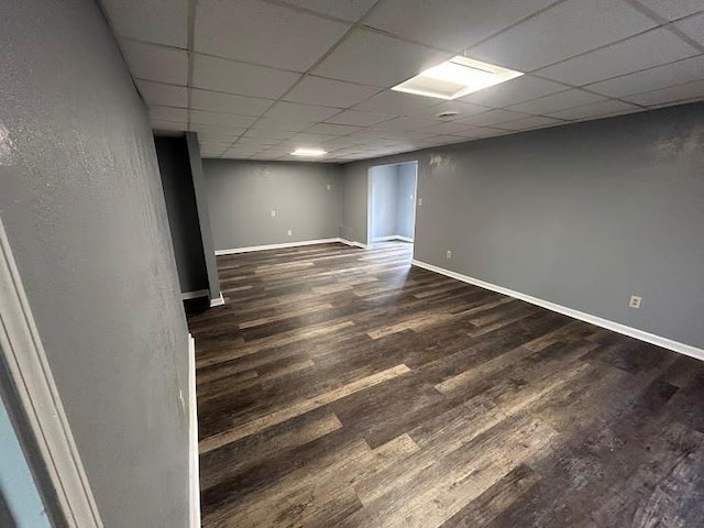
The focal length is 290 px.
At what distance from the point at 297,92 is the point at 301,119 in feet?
2.58

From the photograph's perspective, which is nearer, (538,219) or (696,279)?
(696,279)

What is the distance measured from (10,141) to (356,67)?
5.68 ft

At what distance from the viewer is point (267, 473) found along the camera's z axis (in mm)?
1592

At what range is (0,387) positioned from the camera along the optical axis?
0.95 feet

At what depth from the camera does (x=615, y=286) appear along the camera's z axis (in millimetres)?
3137

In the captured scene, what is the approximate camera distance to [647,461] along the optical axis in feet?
5.48

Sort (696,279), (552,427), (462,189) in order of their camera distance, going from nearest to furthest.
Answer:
(552,427)
(696,279)
(462,189)

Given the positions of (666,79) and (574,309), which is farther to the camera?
(574,309)

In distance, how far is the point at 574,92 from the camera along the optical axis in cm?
218

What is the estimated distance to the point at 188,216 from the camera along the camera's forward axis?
12.9 ft

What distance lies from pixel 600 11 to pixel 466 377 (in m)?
2.33

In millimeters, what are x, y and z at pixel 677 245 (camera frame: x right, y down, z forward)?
(3050, -170, 2689)

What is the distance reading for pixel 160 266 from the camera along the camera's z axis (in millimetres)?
1685

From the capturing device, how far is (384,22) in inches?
49.9

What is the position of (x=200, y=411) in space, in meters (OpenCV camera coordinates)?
(-1.07, 1.05, 2.03)

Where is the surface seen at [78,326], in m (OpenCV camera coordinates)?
(-0.48, 0.11, 0.51)

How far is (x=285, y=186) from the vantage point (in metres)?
7.09

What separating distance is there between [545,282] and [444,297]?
1270 mm

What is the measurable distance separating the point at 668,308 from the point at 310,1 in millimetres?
3927

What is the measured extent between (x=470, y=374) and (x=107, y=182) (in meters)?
2.63

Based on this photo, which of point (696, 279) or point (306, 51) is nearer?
point (306, 51)

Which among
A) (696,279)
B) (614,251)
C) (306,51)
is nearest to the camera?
(306,51)
